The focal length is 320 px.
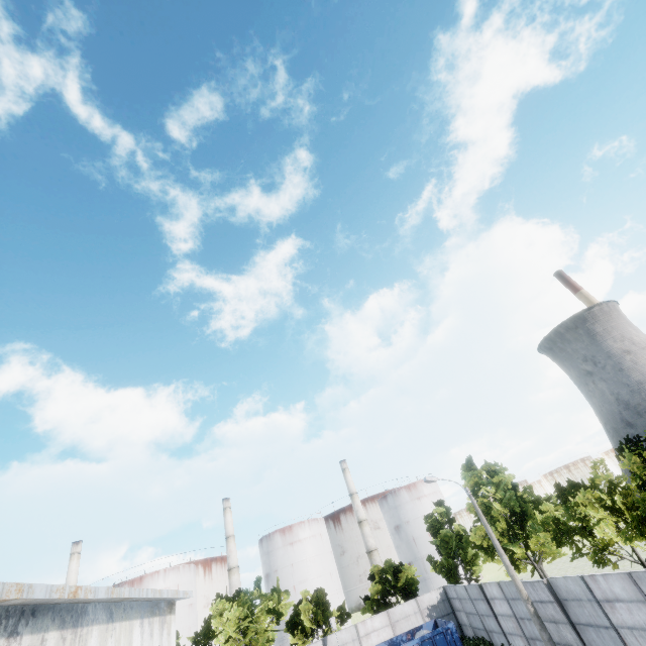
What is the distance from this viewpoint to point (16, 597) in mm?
4410

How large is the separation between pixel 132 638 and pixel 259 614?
31235 millimetres

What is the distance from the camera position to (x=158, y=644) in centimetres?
895

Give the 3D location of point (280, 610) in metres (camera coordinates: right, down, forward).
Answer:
(-4.27, 28.56, 32.12)

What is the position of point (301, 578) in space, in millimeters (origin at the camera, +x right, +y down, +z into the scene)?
(-3605, 42506, 53656)

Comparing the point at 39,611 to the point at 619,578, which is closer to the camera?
the point at 39,611

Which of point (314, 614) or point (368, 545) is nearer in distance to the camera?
point (314, 614)

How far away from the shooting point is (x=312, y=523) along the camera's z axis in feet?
196

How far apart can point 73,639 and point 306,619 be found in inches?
1227

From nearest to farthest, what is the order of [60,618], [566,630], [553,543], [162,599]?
[60,618]
[162,599]
[566,630]
[553,543]

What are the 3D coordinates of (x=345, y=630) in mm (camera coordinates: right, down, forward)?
(1991, 26941, 28312)

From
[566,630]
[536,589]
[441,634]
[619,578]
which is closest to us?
[619,578]

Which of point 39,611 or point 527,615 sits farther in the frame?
point 527,615

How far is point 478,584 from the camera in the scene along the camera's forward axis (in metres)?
23.9

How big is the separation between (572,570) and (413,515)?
27.4 meters

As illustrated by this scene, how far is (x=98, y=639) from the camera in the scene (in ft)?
21.4

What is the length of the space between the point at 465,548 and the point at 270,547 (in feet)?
128

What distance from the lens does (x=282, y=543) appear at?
187ft

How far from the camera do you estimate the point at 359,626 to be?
93.5 feet

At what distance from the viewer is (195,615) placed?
54.8 meters

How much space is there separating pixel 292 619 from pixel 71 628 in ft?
110

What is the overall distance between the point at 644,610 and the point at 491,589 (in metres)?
12.8

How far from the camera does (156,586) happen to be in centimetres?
5262
